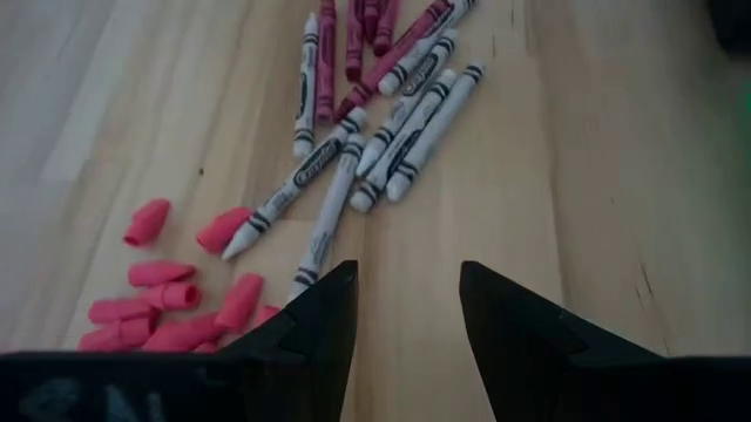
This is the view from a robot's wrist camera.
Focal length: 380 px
Suppose the picture is drawn on a screen starting at its top row. Which shows up first, the pinkish crayon at 326,19 or the white crayon at 254,227?
A: the white crayon B: the pinkish crayon
B: the pinkish crayon
Sorting the white crayon at 254,227 and the pinkish crayon at 326,19 by pixel row counted from the top, smallest first, which ends up first in the list: the pinkish crayon at 326,19 or the white crayon at 254,227?
A: the pinkish crayon B: the white crayon
A: the pinkish crayon
If the gripper slid straight sideways into the white crayon at 254,227, which side of the white crayon at 254,227, as the camera sees it, would not take the hit, right or left?
A: right B: left
B: left
